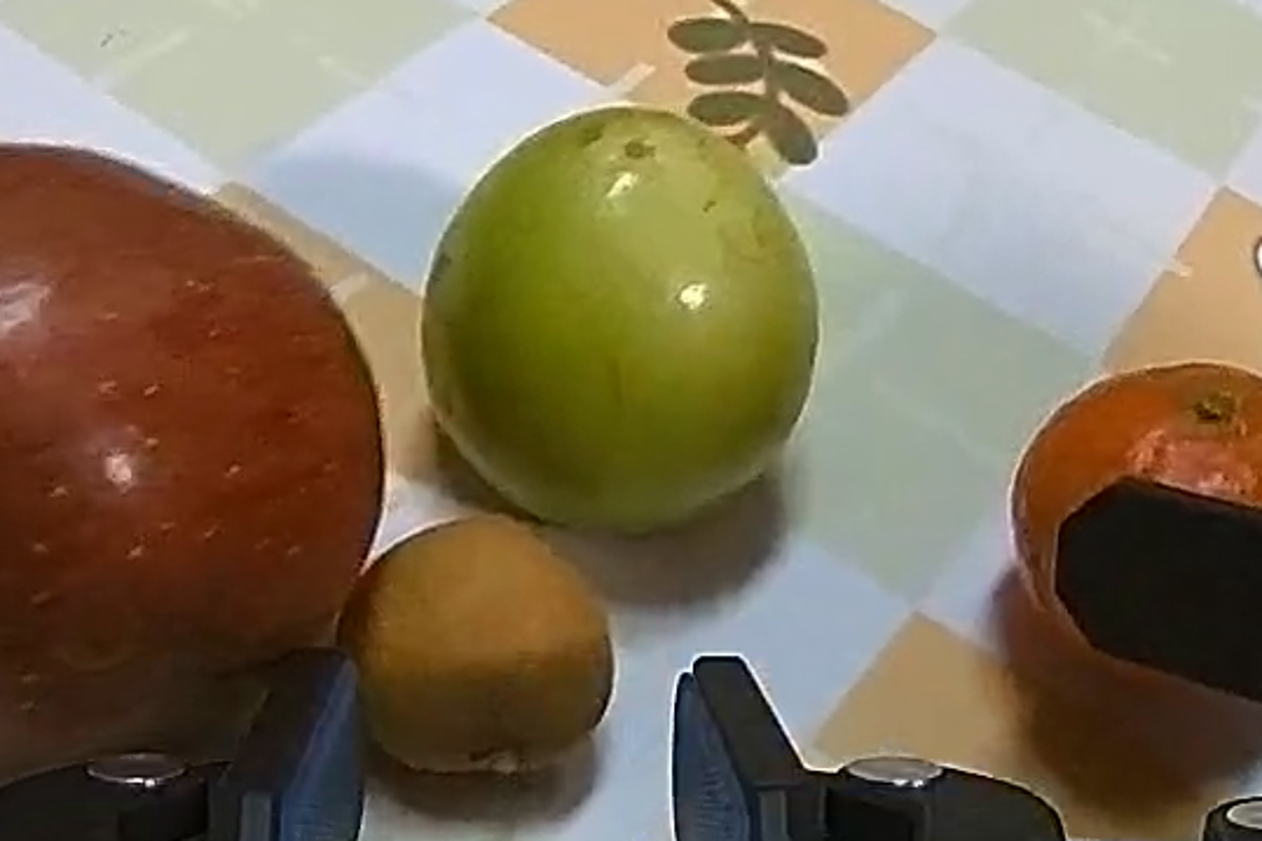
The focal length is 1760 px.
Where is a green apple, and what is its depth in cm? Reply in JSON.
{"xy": [619, 317], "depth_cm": 18.5}
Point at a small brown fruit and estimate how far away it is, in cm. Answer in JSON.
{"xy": [483, 647], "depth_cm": 17.0}
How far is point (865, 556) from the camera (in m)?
0.211
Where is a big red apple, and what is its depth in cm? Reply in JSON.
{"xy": [55, 446], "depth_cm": 14.4}
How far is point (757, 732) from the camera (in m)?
0.128
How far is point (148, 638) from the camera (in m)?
0.148
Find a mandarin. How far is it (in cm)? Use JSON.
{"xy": [1185, 462], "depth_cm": 17.7}
